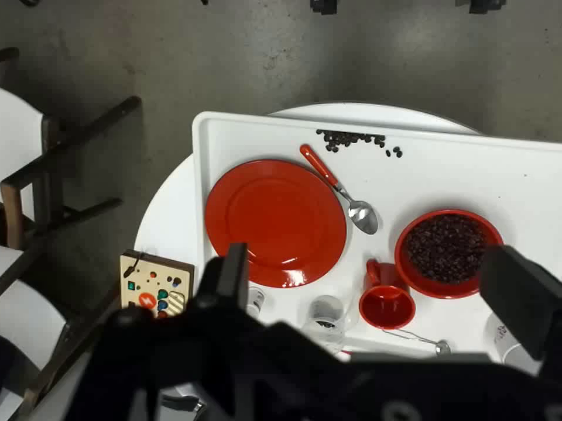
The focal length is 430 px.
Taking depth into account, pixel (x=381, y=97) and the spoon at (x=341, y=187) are 75.1 centimeters apart.
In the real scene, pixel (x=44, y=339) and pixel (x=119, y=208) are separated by 60.6 centimeters, point to point.
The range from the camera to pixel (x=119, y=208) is 184.7 centimeters.
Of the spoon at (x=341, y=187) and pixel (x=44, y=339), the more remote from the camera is pixel (x=44, y=339).
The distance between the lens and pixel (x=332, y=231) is 74.5 centimeters.
